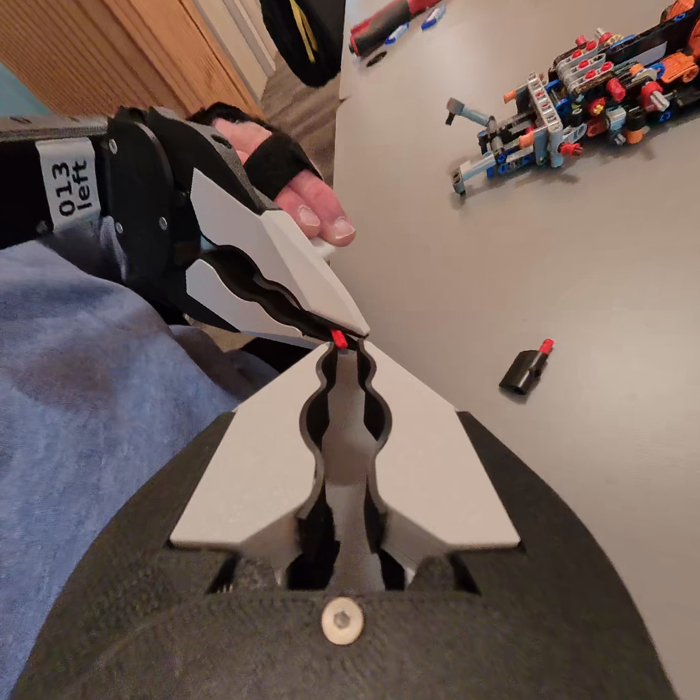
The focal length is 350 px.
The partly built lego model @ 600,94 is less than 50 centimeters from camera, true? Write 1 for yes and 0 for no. 1
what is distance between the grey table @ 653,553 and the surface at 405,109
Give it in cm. around 45.8 centimeters
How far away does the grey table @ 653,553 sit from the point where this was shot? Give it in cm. around 12.4 centimeters
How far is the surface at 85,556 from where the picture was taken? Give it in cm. around 5.8 centimeters
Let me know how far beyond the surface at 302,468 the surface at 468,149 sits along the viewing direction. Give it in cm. around 24.6 centimeters
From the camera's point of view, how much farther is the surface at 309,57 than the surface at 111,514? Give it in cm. around 161.3 centimeters
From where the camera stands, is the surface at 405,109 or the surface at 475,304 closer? the surface at 475,304
